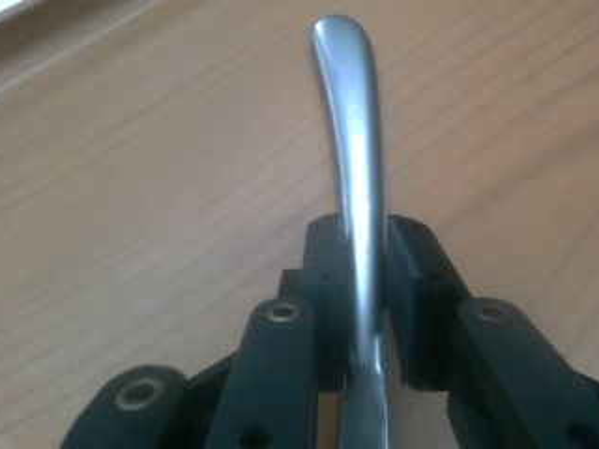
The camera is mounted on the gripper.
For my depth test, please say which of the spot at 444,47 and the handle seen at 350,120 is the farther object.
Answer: The spot at 444,47 is further.
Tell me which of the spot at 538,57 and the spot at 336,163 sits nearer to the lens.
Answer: That would be the spot at 336,163.
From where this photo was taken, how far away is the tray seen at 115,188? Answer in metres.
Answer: Roughly 0.117 metres.
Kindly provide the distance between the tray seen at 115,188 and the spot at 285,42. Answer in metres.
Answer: Somewhere around 0.069 metres.
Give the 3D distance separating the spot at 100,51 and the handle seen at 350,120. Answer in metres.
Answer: My estimate is 0.080 metres.
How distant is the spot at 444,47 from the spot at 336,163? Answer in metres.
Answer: Around 0.061 metres.
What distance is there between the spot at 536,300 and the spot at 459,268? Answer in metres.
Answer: They're about 0.024 metres apart.
